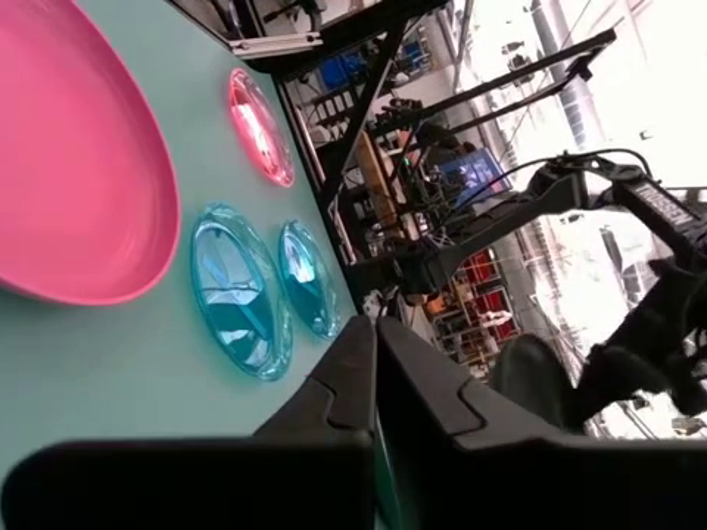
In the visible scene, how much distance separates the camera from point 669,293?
1.799ft

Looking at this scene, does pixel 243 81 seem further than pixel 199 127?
Yes

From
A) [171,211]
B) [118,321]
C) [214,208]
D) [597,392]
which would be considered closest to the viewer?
[118,321]

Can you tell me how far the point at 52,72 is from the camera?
0.273 meters

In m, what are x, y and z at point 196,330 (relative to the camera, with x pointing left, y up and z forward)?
(0.111, -0.046, 0.332)

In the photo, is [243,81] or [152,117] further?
[243,81]

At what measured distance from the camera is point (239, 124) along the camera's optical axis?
1.803 feet

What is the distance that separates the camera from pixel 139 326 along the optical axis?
0.907 feet

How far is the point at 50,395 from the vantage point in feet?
0.673

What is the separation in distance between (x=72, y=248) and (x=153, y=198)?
7.7cm

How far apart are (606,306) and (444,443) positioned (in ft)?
15.104

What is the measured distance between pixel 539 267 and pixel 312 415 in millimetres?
4397

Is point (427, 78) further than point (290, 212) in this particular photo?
Yes

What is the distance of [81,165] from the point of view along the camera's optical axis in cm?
27.1

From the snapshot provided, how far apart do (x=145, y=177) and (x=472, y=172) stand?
2818mm

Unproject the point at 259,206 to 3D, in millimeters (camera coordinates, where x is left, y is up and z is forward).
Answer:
(105, 65, 527)

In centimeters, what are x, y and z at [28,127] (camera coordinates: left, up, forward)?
(17.4, 7.4, 24.2)

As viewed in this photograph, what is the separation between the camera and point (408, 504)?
0.256ft

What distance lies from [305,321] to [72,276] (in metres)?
0.322

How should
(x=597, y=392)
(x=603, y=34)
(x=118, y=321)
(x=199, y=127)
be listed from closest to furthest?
(x=118, y=321) → (x=199, y=127) → (x=597, y=392) → (x=603, y=34)

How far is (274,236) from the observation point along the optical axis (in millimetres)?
542

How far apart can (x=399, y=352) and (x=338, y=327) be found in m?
0.569

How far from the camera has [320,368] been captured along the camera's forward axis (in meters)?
0.076
